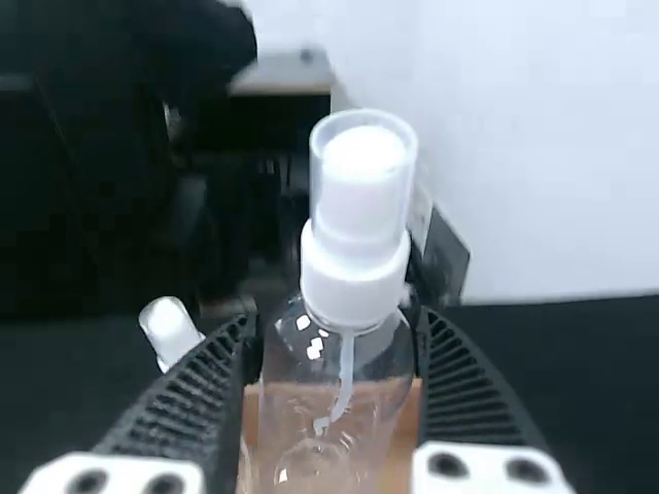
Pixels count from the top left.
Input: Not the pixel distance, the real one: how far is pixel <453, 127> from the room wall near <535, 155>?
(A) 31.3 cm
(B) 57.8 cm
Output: (A) 31.3 cm
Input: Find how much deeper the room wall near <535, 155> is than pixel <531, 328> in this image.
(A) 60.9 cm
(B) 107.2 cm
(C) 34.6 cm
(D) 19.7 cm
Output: (C) 34.6 cm
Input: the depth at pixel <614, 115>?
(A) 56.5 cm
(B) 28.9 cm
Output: (A) 56.5 cm
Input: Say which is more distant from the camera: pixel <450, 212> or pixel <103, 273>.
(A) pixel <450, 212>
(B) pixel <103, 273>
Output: (A) pixel <450, 212>
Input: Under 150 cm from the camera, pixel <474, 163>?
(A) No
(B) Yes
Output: (B) Yes
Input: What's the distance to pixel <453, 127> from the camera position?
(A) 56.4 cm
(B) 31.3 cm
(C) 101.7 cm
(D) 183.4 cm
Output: (C) 101.7 cm
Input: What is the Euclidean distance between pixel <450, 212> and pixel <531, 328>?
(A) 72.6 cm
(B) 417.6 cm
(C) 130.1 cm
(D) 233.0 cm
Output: (A) 72.6 cm
